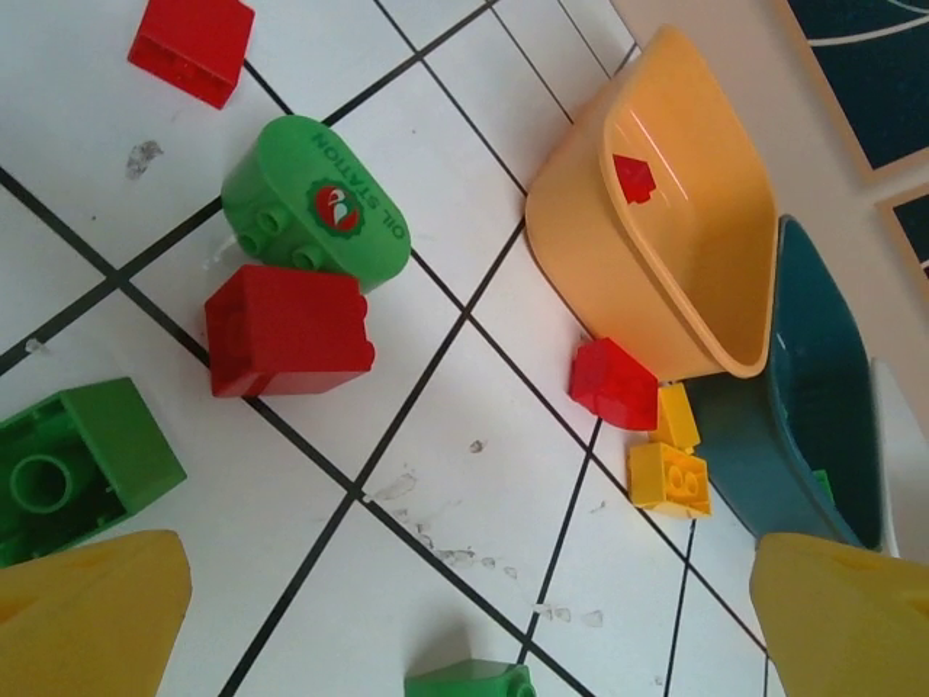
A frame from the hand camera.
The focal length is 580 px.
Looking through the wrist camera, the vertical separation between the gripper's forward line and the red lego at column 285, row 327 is 0.6 cm up.
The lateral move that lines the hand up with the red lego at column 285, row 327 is 5.2 cm to the left.
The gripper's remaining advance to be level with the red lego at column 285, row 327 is 8.1 cm.
